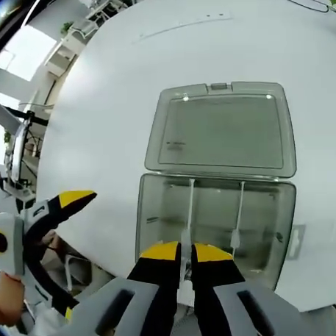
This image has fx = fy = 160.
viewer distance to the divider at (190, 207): 18.6 cm
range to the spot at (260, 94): 14.5 cm
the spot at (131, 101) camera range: 26.9 cm
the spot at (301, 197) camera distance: 12.7 cm
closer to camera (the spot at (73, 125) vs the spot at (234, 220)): the spot at (234, 220)
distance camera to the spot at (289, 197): 10.4 cm
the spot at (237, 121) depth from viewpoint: 15.5 cm
